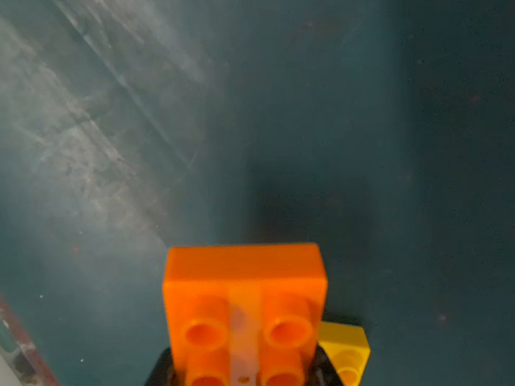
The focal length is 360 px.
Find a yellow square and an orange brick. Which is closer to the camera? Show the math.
Yellow square: pixel (342, 339), depth ≈ 12.7 cm
Orange brick: pixel (244, 296), depth ≈ 7.4 cm
Compare the depths: 7.4 < 12.7
Closer: orange brick
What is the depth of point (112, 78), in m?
0.104
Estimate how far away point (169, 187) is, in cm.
11.5
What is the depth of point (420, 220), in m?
0.118
